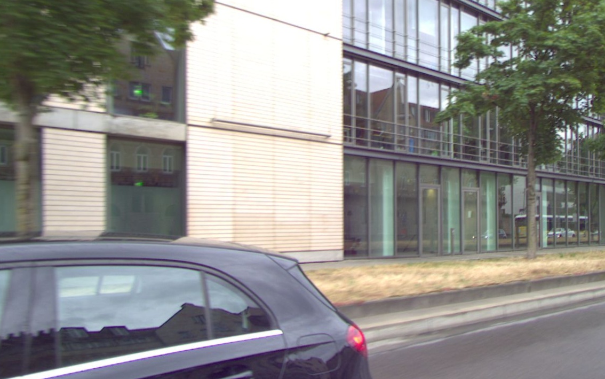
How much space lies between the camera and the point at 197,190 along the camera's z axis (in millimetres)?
15551

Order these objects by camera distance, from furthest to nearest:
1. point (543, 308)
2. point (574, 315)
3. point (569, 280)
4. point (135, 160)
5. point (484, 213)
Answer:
point (484, 213) → point (135, 160) → point (569, 280) → point (543, 308) → point (574, 315)

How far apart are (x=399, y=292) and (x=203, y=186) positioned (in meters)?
9.35

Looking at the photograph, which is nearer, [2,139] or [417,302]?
[417,302]

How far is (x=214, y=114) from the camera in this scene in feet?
52.6

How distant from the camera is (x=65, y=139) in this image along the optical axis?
13514 millimetres

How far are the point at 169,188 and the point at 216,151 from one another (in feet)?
5.74

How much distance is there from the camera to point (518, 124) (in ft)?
63.4

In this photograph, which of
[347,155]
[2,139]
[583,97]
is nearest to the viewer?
[2,139]

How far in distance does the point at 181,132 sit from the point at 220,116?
4.43ft

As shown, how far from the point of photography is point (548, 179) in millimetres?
29656

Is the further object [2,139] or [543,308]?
[2,139]

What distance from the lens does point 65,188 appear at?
44.1 ft

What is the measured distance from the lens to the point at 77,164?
13.6 m

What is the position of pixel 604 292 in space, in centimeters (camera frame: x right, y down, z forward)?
(609, 199, 1028)

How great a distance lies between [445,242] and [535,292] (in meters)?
15.6

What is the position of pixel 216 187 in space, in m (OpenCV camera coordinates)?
(-2.54, -0.05, 15.94)

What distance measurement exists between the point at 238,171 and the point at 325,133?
3.57m

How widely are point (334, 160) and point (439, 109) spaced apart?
13.0 ft

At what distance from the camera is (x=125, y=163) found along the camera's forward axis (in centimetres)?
1609

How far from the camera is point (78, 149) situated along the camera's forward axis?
13.7 metres

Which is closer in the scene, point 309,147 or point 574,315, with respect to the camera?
point 574,315

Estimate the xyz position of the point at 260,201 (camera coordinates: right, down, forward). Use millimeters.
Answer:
(-1314, 389, 16847)
